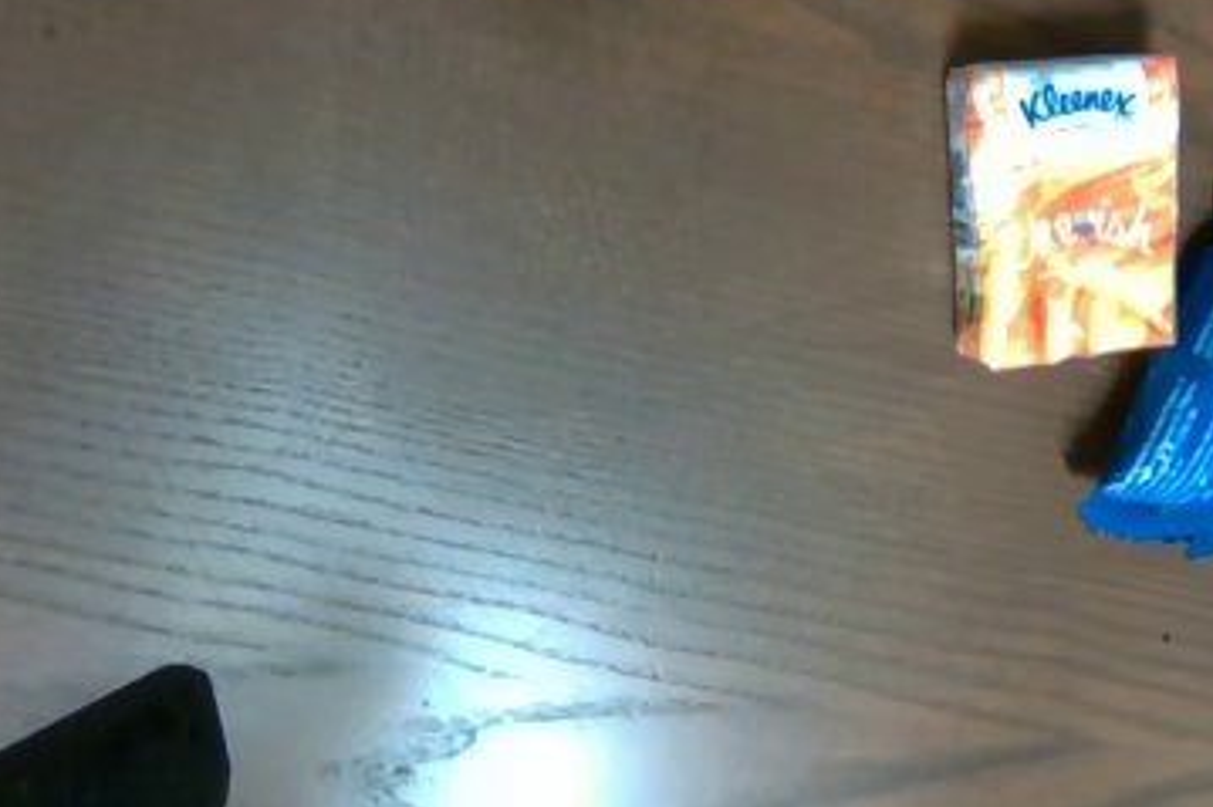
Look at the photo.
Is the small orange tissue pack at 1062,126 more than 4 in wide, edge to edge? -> no
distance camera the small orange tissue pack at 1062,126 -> 26.1 cm
